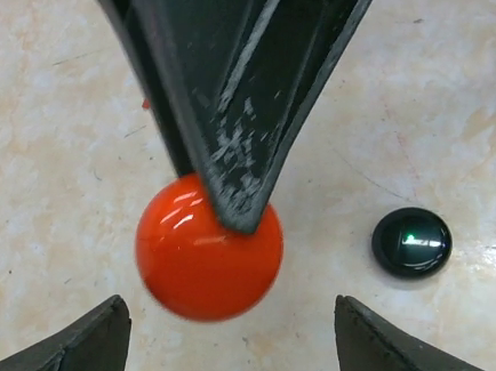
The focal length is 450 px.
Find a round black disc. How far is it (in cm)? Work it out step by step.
Pixel: (410, 240)
Opposite edges: (372, 243), (452, 243)
Span in pixels = 452 - 372 = 80 px
Actual span ≈ 4.8 cm
Depth = focal length · actual span / span in pixels = 450 · 4.8 / 80 = 27.0 cm
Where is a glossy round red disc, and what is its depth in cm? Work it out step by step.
Pixel: (205, 271)
Opposite edges: (138, 224), (273, 280)
Span in pixels = √((273 - 138)² + (280 - 224)²) = 146 px
Actual span ≈ 4.6 cm
Depth = focal length · actual span / span in pixels = 450 · 4.6 / 146 = 14.2 cm
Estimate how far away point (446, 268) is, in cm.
28.9
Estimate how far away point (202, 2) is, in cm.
11.0
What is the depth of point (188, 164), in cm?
14.2
